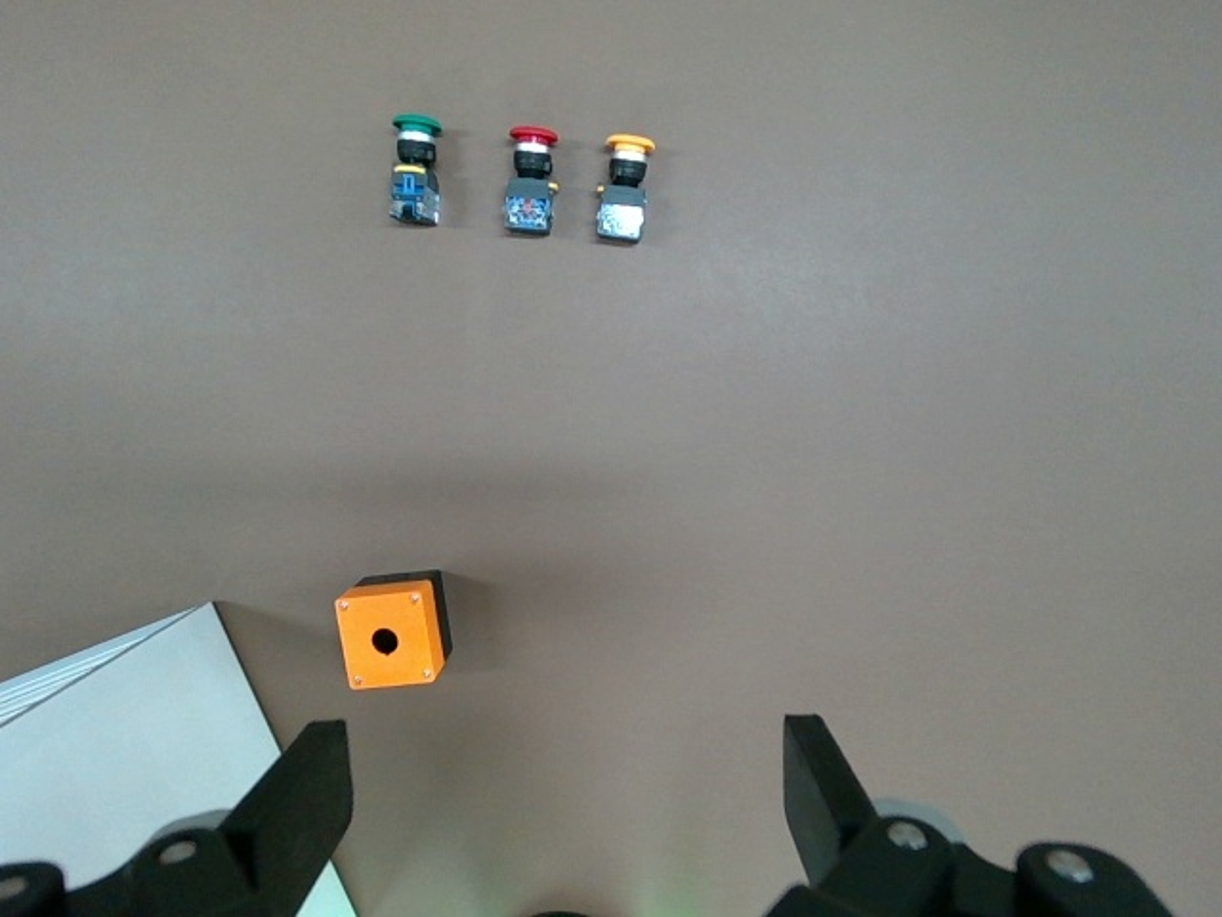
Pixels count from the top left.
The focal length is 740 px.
Query: How wide is the orange box, for grasping purposes?
Result: around 8.7 centimeters
